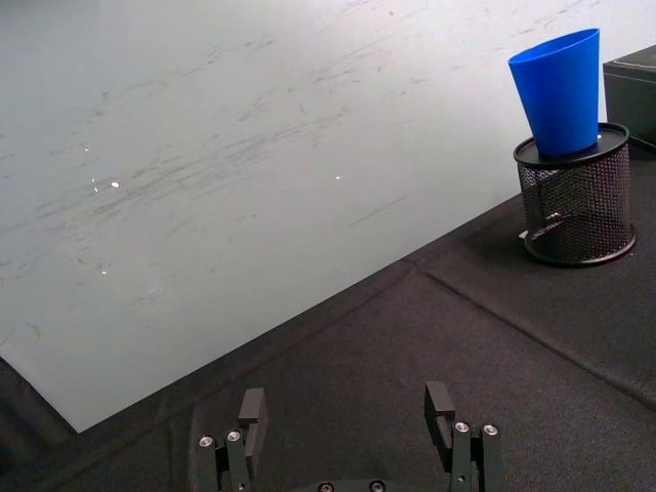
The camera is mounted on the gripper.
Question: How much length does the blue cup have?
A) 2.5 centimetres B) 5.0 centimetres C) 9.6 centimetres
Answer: C

